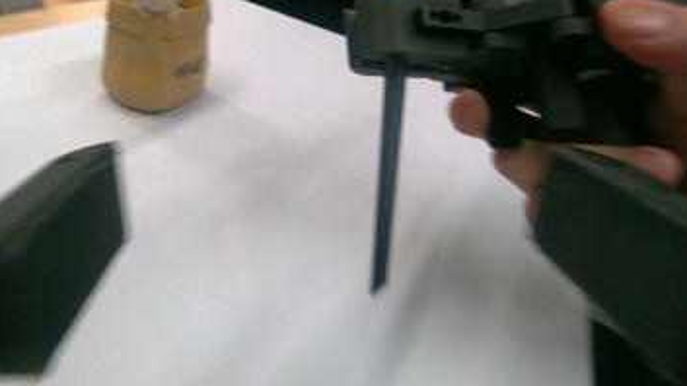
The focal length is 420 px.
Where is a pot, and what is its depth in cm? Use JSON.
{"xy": [156, 49], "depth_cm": 29.8}
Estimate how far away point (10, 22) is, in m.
0.46
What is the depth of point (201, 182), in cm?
27.0
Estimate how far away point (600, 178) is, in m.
0.07
